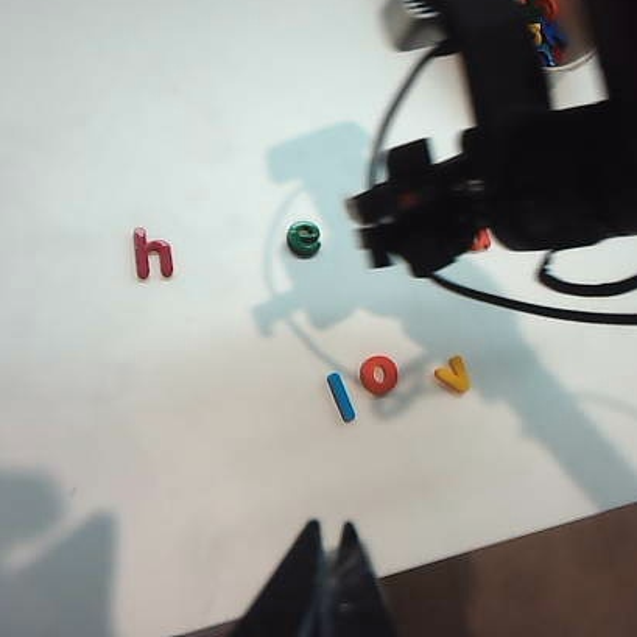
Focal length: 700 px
Input: How far does the hand have to reach forward to get level with the blue bar at x=338, y=387? In centimetres, please.
Output: 28.6cm
